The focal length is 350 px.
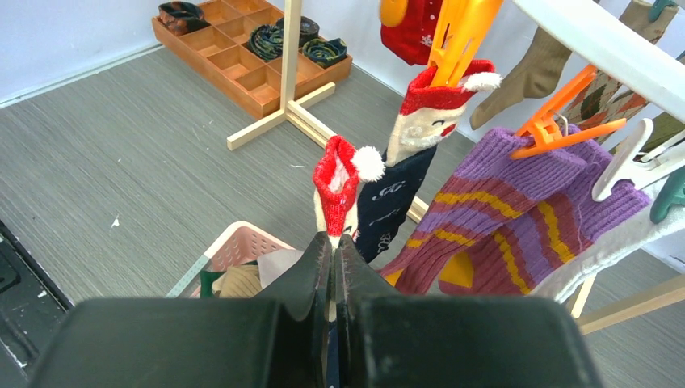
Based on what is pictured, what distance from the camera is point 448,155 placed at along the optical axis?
709 millimetres

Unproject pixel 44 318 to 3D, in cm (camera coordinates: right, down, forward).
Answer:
(-35.5, 14.4, 41.8)

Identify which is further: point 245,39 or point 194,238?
point 245,39

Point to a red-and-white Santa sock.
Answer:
(337, 181)

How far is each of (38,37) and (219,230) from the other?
1.719ft

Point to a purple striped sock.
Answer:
[502,209]

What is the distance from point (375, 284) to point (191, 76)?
74.7 centimetres

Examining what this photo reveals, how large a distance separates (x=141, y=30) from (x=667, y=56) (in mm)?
910

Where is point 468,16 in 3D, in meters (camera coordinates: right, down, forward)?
(0.061, -0.085, 0.162)

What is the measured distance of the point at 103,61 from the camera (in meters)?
0.697

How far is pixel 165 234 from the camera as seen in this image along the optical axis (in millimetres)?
507

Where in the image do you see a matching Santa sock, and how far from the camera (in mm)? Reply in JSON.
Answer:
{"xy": [437, 102], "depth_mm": 192}

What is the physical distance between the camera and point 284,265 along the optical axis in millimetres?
402

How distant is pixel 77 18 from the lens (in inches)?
26.32

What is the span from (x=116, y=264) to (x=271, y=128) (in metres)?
0.343

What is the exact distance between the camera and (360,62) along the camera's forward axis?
836 mm

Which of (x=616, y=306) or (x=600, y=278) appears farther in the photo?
(x=600, y=278)

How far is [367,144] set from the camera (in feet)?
2.255

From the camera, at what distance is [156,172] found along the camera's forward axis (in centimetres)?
56.4

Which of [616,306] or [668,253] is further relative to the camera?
[668,253]
